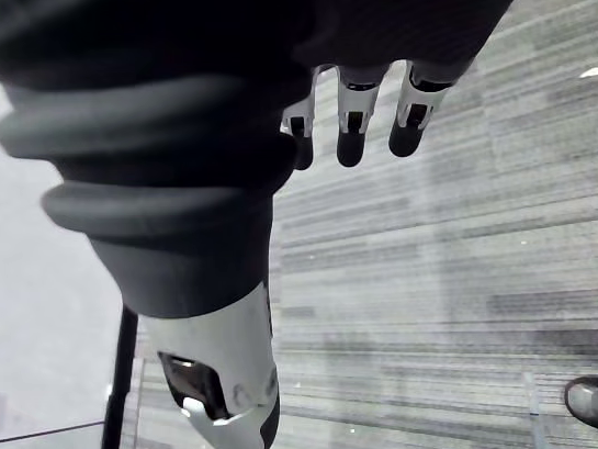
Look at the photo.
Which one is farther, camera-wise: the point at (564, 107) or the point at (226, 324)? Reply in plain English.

The point at (564, 107).

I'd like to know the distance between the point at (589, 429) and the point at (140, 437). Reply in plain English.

Roughly 1077 millimeters.

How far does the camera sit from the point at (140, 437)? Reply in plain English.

Somewhere near 977 millimeters.

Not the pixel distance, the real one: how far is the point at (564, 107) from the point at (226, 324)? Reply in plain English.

Just about 749 millimeters.

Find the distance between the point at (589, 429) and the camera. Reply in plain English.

Around 466 millimeters.

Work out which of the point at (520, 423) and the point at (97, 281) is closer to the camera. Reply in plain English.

Going with the point at (520, 423).

